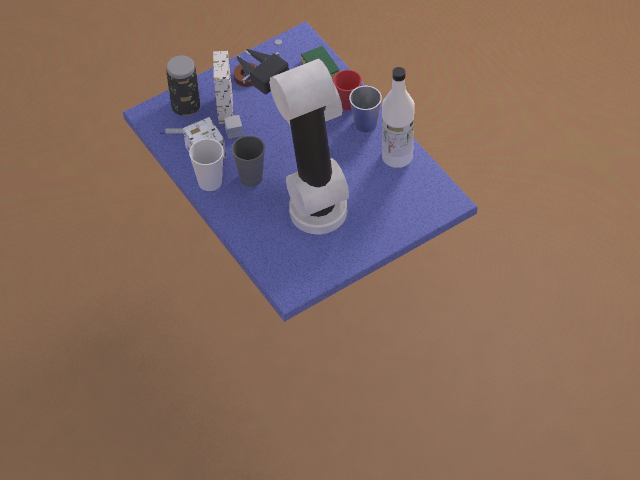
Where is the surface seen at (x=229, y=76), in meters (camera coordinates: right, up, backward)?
(-0.220, 0.397, -4.059)

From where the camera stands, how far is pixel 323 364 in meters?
4.61

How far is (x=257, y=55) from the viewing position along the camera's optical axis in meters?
4.03

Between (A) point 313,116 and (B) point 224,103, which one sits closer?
(A) point 313,116

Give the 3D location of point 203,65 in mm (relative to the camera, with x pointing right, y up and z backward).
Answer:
(-369, 552, -5288)

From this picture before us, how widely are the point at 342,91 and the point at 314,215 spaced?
1.174ft

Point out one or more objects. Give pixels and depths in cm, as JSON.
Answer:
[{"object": "block", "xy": [233, 126], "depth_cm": 408.4}]

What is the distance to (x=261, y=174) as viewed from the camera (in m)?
4.00

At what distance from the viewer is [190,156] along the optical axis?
3931 mm

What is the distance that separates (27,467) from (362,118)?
1.32m

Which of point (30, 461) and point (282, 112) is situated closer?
point (282, 112)

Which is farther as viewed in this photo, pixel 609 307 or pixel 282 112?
pixel 609 307

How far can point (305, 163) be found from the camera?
3.79 metres

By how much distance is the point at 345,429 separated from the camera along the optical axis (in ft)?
14.71

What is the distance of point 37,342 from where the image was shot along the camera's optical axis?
467.8cm

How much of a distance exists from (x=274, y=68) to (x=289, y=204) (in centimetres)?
32.9

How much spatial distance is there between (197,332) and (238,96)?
2.635 feet

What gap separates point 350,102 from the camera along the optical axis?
4.04 m
